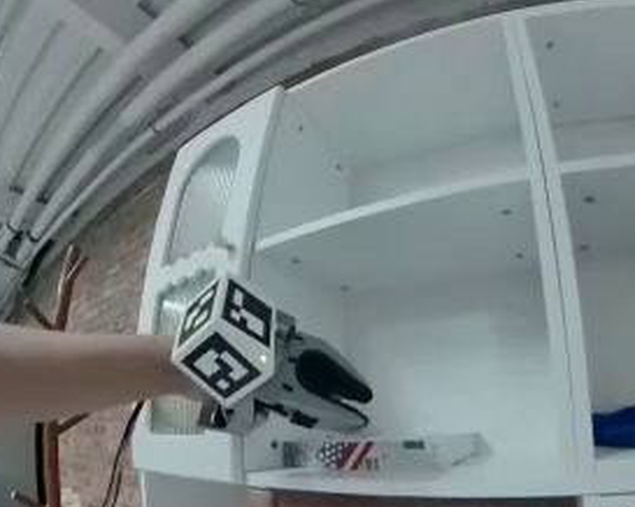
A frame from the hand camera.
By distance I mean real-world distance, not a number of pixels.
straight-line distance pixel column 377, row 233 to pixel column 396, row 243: 3.6 centimetres
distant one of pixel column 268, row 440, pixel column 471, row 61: pixel column 471, row 61
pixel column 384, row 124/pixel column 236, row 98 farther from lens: pixel column 236, row 98
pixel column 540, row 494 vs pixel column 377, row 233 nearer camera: pixel column 540, row 494
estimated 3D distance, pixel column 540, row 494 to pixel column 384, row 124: 68.6 centimetres
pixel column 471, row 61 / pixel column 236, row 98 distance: 126.4 centimetres
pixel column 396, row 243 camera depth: 49.9 centimetres
